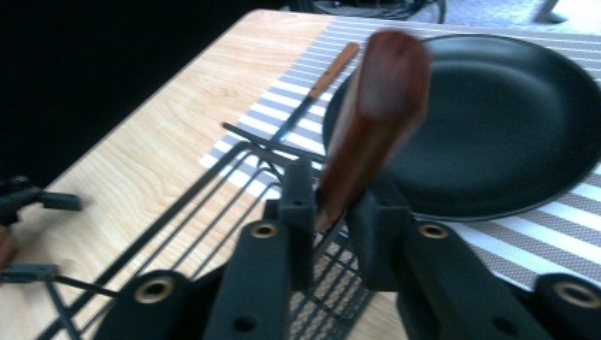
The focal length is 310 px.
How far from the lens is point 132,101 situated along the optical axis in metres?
1.00

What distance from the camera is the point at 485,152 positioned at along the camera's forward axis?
0.25 meters

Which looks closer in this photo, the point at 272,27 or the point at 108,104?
the point at 272,27

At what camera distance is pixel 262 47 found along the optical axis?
0.47 metres

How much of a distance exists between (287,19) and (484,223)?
1.419ft

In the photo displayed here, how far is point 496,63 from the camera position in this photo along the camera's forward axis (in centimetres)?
28.5

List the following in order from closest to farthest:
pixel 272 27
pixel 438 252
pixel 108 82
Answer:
pixel 438 252, pixel 272 27, pixel 108 82

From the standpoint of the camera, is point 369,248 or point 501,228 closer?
point 369,248

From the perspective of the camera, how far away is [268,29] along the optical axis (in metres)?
0.50

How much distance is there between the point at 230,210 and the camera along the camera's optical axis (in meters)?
0.30

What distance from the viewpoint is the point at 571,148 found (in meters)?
0.22

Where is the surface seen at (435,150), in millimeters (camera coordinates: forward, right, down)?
(261, 115, -16)

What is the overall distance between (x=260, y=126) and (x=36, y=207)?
0.33 m

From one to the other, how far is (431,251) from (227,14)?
4.365 ft

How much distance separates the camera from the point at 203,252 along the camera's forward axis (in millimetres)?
281

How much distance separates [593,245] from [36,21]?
1110mm

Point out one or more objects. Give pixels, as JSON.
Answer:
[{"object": "rack wires", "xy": [234, 199]}]

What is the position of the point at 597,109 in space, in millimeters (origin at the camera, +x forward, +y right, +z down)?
(219, 213, -43)
